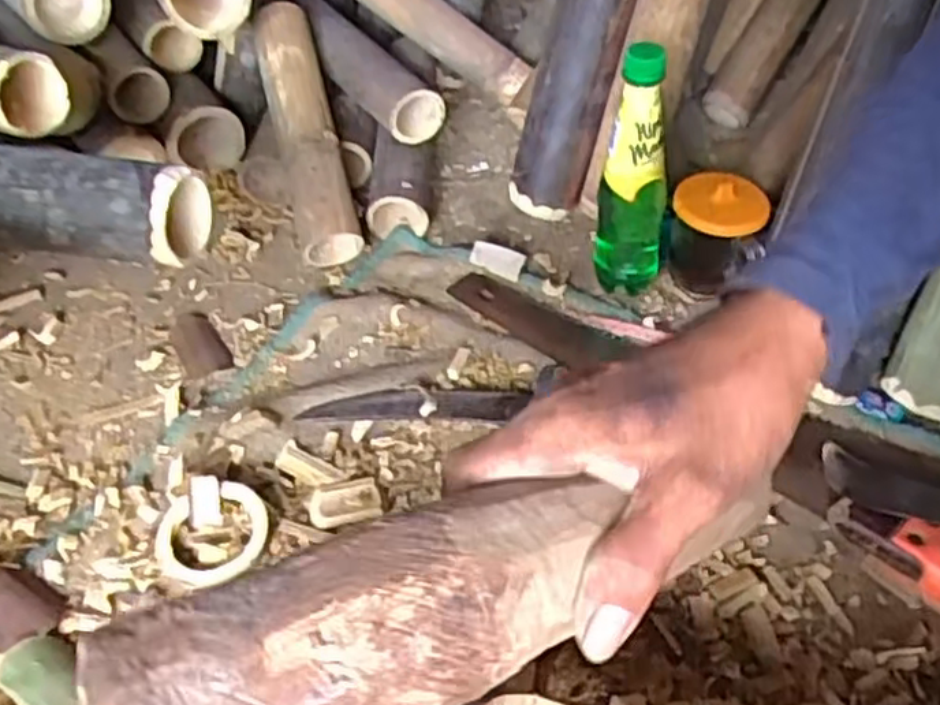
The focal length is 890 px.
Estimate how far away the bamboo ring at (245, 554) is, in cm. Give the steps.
Endpoints: (155, 534), (269, 534)
True span ≈ 7.6 cm
Span in the image = 269 - 155 = 114 px
Distance = focal length × true span / span in the image = 890 × 7.6 / 114 = 59.3 cm
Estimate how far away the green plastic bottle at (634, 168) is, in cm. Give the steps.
Endpoints: (649, 40), (622, 293)
True span ≈ 20.9 cm
Span in the image = √((649 - 622)² + (293 - 40)²) = 254 px
Distance = focal length × true span / span in the image = 890 × 20.9 / 254 = 73.2 cm
